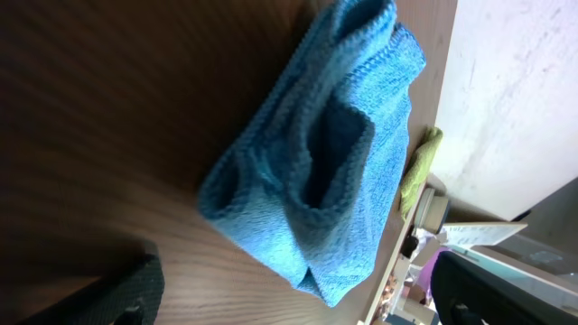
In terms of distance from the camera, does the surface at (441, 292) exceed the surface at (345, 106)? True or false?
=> false
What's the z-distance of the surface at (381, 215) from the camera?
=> 18.4cm
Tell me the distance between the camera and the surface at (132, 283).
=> 7.9cm
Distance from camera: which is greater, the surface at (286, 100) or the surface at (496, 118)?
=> the surface at (496, 118)
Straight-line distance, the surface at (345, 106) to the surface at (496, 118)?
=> 78.1cm
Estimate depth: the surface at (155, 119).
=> 8.1cm
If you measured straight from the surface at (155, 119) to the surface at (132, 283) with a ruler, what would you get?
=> 4.5cm
